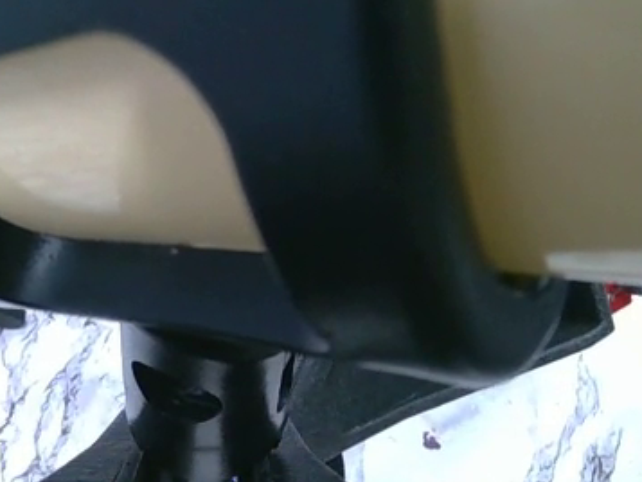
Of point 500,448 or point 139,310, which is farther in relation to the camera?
point 500,448

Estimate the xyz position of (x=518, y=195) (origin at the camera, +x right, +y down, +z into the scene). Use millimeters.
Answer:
(15, -3, 55)

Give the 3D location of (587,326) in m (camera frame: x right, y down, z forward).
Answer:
(0.062, 0.020, 0.170)

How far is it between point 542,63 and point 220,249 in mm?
32

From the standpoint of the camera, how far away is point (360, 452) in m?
0.318

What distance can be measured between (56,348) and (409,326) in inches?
11.52

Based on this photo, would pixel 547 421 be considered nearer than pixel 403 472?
No

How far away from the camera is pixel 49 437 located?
292mm

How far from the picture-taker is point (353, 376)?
0.541ft

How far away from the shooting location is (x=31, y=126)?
63 millimetres

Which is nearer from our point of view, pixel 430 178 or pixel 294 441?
pixel 430 178

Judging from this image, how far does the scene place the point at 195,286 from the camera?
0.068m

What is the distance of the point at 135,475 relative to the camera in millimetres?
91

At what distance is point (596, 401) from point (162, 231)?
1.102ft

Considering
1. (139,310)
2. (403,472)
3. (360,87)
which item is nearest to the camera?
(360,87)

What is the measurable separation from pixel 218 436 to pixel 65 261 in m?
0.037

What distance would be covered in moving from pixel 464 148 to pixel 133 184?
0.029 meters

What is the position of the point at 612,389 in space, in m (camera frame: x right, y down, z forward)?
(0.145, 0.075, 0.362)

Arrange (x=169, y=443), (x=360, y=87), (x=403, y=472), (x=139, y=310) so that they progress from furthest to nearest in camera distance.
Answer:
(x=403, y=472), (x=169, y=443), (x=139, y=310), (x=360, y=87)

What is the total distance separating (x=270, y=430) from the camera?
0.337 feet

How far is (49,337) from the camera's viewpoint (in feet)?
1.047

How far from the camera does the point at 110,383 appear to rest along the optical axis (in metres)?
0.312

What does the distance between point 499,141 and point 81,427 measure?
287mm
